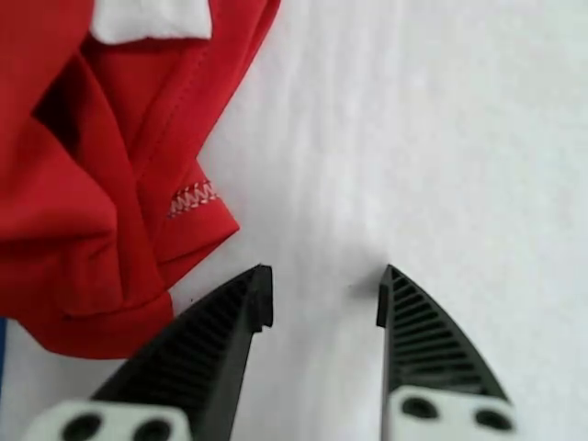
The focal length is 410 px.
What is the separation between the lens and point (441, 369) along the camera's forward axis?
8.2cm

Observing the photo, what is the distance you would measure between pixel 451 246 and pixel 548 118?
4.2cm

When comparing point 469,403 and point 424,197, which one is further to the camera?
point 424,197

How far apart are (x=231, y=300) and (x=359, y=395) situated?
5.4cm

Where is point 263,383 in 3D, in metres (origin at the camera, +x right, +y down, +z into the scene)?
(-0.010, 0.053, 0.135)

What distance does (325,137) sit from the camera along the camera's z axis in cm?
12.1

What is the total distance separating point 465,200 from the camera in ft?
0.382

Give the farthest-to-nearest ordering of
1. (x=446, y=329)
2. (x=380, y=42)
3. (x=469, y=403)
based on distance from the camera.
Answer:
(x=380, y=42) > (x=446, y=329) > (x=469, y=403)

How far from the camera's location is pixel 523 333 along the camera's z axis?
118 millimetres

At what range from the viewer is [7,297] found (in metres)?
0.111

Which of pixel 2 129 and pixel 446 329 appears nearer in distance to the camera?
pixel 2 129

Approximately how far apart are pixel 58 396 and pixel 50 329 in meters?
0.043

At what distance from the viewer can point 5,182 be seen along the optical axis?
0.080 metres

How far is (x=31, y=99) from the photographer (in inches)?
2.96

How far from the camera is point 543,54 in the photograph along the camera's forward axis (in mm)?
109

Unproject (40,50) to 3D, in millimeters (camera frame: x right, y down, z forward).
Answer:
(-45, -30, 74)

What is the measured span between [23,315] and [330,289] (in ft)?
0.291

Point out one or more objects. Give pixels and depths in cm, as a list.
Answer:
- red shirt (101,184): 11.0 cm
